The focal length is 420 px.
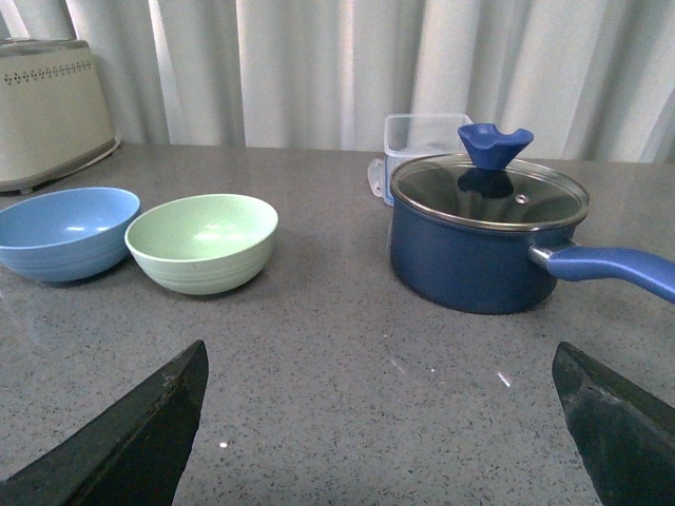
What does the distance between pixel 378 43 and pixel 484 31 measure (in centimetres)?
16.4

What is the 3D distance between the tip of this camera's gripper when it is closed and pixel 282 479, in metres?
0.17

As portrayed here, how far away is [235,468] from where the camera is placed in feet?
0.78

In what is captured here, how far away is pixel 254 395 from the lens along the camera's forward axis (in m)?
0.28

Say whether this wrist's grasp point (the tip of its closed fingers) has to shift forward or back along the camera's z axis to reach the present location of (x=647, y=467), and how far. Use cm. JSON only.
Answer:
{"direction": "back", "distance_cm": 2.7}

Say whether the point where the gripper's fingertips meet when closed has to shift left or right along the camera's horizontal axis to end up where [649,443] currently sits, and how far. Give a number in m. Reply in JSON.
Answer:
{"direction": "right", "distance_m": 0.047}

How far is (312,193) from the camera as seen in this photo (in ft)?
1.93

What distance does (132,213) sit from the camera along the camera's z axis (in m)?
0.40

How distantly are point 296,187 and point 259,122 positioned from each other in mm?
218

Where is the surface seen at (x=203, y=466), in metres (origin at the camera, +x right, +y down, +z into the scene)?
(-0.077, 0.119, 0.238)

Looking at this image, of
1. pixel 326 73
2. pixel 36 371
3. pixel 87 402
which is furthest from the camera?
pixel 326 73

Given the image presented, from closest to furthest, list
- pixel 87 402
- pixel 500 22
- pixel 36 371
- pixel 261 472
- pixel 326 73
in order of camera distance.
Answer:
pixel 261 472
pixel 87 402
pixel 36 371
pixel 500 22
pixel 326 73

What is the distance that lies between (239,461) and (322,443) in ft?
0.16

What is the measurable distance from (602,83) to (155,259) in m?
0.73

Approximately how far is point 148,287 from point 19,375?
0.392 feet

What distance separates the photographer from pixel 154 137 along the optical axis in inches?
31.93

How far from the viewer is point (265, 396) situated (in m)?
0.28

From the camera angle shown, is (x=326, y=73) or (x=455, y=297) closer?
(x=455, y=297)

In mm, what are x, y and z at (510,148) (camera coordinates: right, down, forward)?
(138, -88, 333)

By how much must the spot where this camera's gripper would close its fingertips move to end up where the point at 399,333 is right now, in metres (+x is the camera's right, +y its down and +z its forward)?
(0.041, 0.038, 0.233)

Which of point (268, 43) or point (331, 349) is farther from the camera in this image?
point (268, 43)

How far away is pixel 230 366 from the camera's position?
30.3cm

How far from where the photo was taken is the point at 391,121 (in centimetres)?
70.5

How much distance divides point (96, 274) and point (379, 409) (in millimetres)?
306

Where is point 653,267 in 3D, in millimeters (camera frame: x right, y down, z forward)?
(183, 5, 241)

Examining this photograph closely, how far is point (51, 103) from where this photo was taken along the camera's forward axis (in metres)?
0.61

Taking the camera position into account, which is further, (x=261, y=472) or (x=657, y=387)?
(x=657, y=387)
